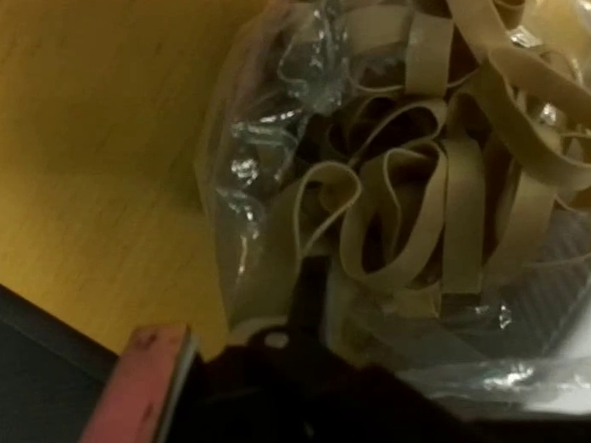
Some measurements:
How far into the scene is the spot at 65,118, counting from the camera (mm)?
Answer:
roughly 414 mm
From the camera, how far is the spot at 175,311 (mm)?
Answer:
roughly 436 mm
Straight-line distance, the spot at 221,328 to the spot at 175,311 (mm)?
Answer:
roughly 33 mm
